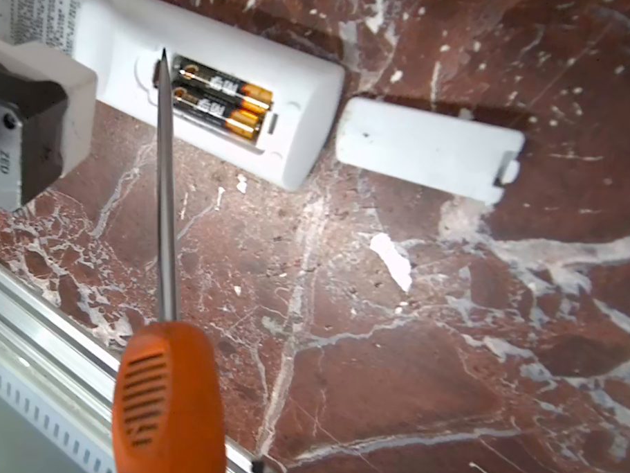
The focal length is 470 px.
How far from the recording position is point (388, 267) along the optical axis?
222 mm

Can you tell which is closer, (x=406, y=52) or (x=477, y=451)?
(x=406, y=52)

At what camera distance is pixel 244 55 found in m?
0.182

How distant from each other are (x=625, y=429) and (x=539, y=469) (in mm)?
37

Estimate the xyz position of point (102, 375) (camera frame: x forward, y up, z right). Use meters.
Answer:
(0.303, -0.093, -0.148)

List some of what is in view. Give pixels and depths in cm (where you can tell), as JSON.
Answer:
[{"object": "orange screwdriver", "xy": [165, 393]}, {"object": "cover", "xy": [430, 156], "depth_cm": 19.4}]

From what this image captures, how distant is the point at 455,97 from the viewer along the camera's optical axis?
0.631 ft

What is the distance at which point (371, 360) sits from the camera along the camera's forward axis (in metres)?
0.241

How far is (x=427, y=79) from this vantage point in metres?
0.192

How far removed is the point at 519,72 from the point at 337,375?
14.5 centimetres

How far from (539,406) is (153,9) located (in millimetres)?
222

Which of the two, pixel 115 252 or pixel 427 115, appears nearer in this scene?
pixel 427 115

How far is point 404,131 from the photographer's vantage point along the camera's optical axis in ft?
0.635

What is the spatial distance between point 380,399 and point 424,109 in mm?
131

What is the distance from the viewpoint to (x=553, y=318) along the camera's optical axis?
21.3cm

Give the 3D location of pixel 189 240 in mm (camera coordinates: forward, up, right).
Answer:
(244, -2, -68)

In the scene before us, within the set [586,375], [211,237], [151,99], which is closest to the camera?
[151,99]

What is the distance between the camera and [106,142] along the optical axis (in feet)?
0.773
